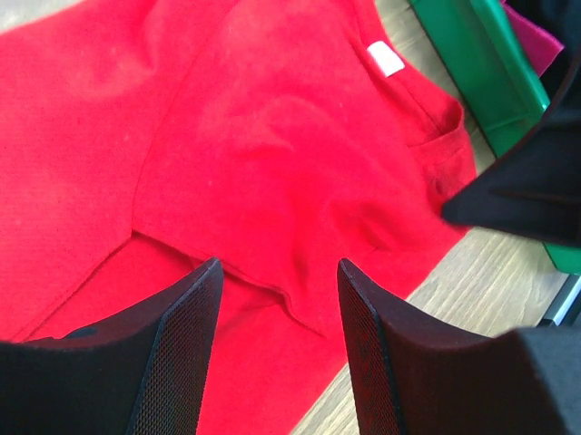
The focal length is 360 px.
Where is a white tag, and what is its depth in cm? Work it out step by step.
Location: (390, 63)
Edge pixels: (374, 43), (396, 71)
Size in the image = √((396 − 374)² + (71 − 43)²) = 36 px
True size ≈ 2.6 cm
Depth = focal length × true size / size in the image = 360 × 2.6 / 36 = 26.0 cm
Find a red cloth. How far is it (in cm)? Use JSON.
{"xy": [180, 131], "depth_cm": 20.1}
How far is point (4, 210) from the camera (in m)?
0.165
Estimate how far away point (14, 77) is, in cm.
17.0
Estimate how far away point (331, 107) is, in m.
0.235
